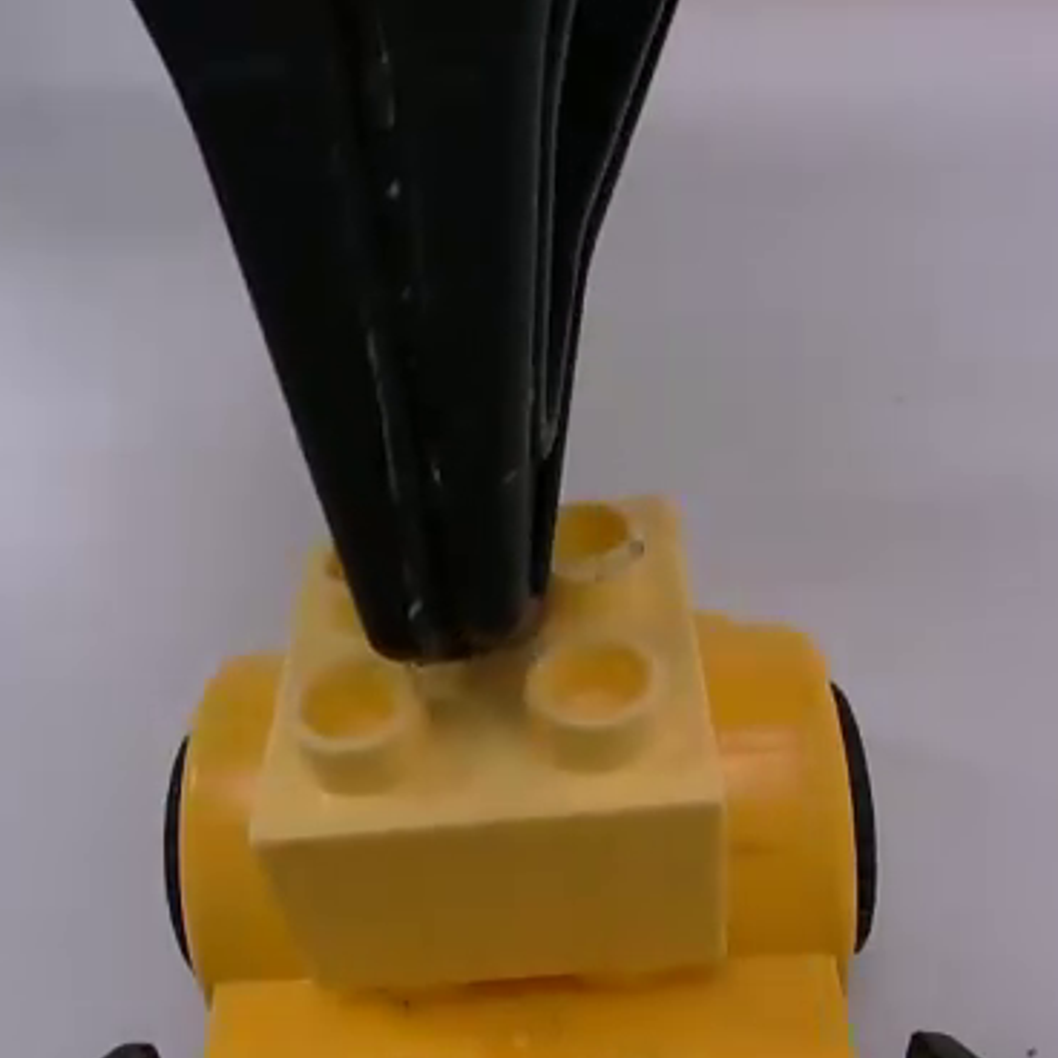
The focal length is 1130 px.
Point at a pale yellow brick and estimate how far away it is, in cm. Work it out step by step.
Pixel: (498, 881)
Edge pixels: (263, 764), (713, 732)
Span in the image = sqrt((713 - 263)**2 + (764 - 732)**2) = 451 px
Physical span ~ 3.2 cm
Distance from the camera = focal length * physical span / span in the image = 1130 * 3.2 / 451 = 8.0 cm
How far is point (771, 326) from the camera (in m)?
0.20
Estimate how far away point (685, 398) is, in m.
0.18
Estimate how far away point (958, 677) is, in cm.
13.8
